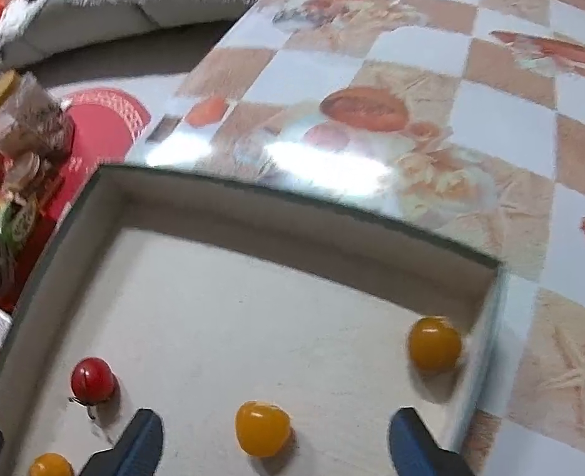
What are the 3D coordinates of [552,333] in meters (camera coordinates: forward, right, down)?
(0.139, 0.116, 0.036)

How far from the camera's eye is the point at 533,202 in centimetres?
17.0

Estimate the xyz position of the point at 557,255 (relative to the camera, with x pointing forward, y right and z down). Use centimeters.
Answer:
(15.4, 12.8, 0.2)

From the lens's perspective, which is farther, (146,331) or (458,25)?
(458,25)

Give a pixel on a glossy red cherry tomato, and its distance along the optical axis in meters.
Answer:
(92,379), 0.149 meters

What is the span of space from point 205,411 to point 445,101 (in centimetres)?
21.5

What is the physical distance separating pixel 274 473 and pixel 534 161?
0.670ft

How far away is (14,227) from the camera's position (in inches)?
15.53

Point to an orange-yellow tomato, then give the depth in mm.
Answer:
(263, 429), 128 mm

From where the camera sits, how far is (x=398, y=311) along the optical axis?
15.7 centimetres

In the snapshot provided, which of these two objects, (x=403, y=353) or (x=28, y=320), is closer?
(x=403, y=353)

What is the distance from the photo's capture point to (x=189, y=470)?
5.44 inches

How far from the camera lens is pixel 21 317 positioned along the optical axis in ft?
0.539

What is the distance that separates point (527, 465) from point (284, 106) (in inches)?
9.13

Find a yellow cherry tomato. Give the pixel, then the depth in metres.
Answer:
[51, 470], 0.132 metres

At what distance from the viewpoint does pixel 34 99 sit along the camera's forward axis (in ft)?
1.751

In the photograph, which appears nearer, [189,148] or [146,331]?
[146,331]

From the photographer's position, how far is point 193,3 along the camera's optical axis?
40.47 inches

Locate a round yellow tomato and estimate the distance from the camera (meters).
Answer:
(435, 343), 0.130 meters

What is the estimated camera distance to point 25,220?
16.51 inches

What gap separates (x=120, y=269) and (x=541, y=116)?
0.266 meters
